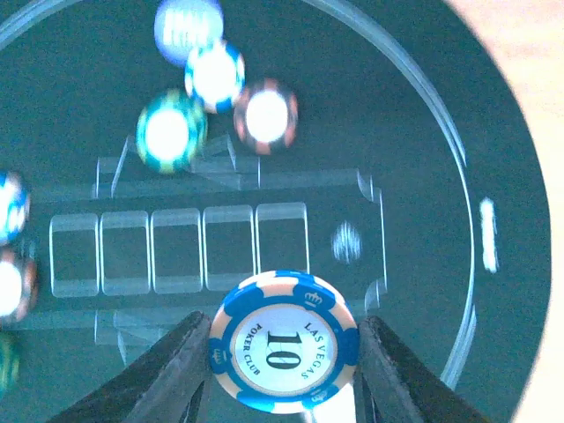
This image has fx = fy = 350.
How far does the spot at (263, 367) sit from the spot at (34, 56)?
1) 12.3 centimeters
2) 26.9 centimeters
2)
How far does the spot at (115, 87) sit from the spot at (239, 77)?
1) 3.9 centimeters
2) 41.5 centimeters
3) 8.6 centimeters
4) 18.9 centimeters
3)
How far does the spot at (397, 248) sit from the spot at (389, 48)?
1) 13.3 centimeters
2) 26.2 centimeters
1)
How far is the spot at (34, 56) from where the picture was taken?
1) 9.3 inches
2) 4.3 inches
1)
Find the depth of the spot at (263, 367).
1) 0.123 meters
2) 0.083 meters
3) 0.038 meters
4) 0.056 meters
2)
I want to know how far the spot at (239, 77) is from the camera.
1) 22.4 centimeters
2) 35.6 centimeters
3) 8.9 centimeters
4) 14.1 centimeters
1)
